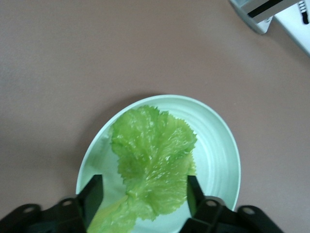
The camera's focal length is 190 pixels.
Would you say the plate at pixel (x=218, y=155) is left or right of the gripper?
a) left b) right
b
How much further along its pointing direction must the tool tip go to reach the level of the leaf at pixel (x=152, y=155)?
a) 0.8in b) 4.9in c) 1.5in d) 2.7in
c
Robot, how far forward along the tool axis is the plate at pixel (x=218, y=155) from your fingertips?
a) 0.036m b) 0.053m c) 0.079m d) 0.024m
c
